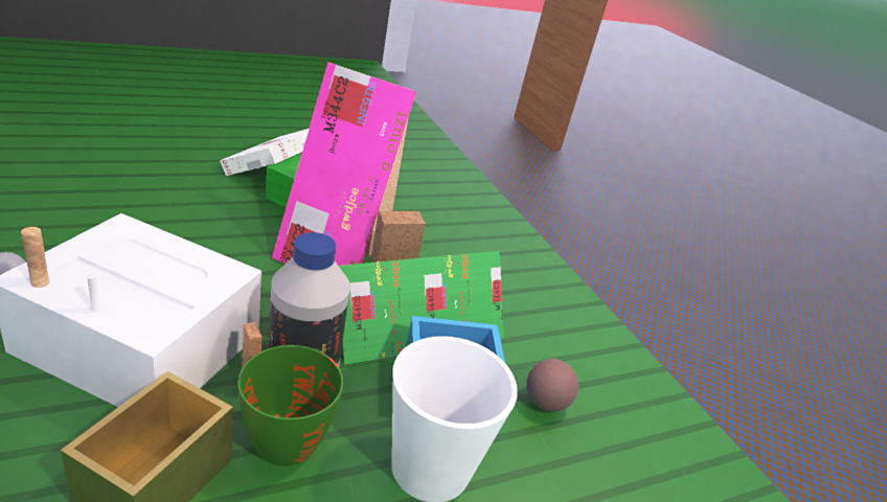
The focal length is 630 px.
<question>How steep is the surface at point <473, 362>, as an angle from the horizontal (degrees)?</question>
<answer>82</answer>
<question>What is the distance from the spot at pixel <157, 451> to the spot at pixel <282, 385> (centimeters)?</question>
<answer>9.1</answer>
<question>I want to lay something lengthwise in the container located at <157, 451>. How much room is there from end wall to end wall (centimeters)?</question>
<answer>6.9</answer>
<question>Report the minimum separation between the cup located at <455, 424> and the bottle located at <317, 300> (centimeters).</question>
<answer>6.8</answer>
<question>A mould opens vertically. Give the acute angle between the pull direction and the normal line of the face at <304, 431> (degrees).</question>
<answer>83</answer>
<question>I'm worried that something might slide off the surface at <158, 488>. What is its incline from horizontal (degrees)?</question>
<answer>90</answer>
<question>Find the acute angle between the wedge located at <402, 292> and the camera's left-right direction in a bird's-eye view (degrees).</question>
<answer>25</answer>
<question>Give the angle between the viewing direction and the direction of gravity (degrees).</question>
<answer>58</answer>
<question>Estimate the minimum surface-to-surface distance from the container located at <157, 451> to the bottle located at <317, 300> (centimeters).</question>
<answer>7.4</answer>
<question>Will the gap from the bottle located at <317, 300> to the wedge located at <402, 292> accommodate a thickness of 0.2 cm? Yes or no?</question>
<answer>Yes</answer>
